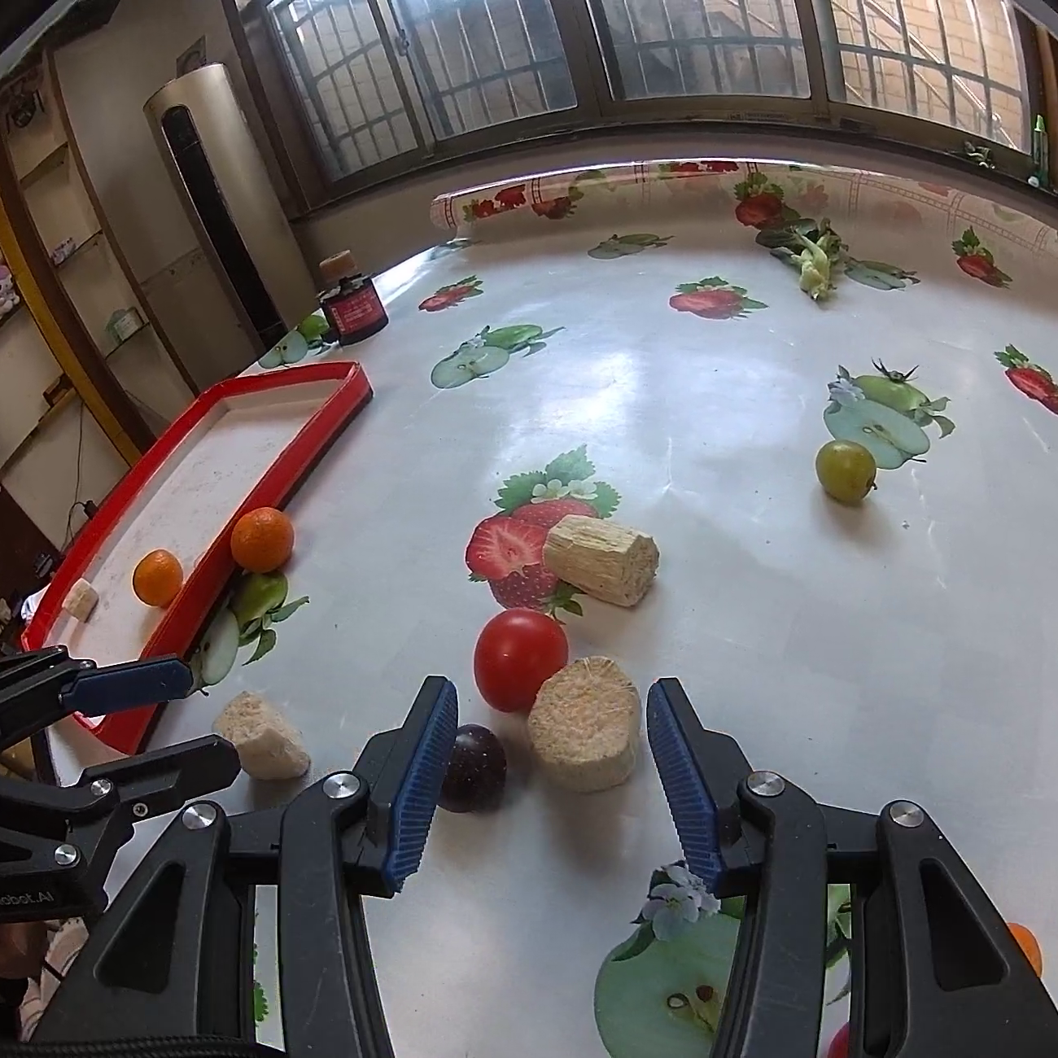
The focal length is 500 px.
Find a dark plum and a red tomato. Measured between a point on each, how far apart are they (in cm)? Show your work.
Dark plum: pixel (471, 767), depth ≈ 13.5 cm
Red tomato: pixel (518, 661), depth ≈ 15.0 cm
Gap across the image ≈ 3.2 cm
Depth gap = 15.0 - 13.5 = 1.5 cm
Straight-line distance = √(gap across the image² + depth gap²) = √(3.2² + 1.5²) = 3.5 cm
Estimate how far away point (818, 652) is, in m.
0.153
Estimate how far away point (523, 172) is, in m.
1.167
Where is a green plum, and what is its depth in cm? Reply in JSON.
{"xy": [844, 470], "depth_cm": 17.9}
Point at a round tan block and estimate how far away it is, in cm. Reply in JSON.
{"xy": [584, 723], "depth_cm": 13.0}
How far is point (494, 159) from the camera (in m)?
1.158
